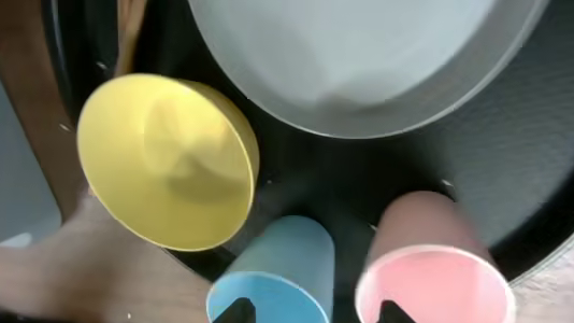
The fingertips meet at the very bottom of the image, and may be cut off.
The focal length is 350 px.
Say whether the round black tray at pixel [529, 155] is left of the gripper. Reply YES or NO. NO
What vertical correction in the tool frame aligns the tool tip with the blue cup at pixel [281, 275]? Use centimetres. The TCP, moving up or down in the gripper frame to center on the blue cup at pixel [281, 275], needs to go 5.2 cm down.
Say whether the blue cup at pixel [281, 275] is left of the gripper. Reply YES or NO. YES
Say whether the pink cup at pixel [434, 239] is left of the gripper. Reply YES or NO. NO
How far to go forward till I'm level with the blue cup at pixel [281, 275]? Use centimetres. Around 8.3 cm to go.
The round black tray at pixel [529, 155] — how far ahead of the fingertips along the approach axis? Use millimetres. Close to 132 mm.
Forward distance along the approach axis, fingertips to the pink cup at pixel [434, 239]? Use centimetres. Something like 7.1 cm.
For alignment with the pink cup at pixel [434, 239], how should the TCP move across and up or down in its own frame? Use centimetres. Move 5.8 cm to the right and 2.1 cm down.
